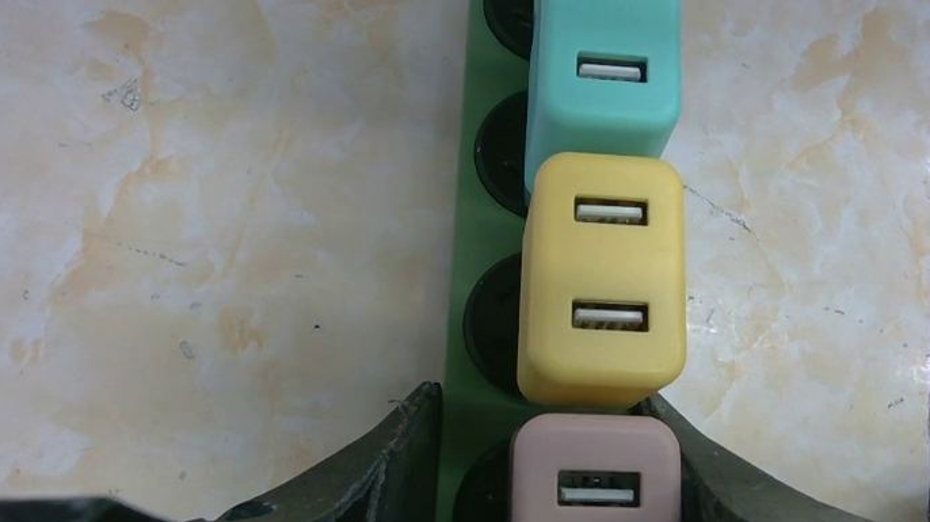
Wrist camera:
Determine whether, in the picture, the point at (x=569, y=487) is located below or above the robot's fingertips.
Below.
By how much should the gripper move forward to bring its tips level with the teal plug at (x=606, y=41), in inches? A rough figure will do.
1in.
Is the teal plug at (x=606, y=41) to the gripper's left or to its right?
Right.
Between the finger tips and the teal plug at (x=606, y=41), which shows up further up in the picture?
The teal plug at (x=606, y=41).
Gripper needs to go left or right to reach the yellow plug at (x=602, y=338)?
Right.
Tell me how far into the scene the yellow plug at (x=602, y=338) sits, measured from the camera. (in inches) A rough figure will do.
4in.
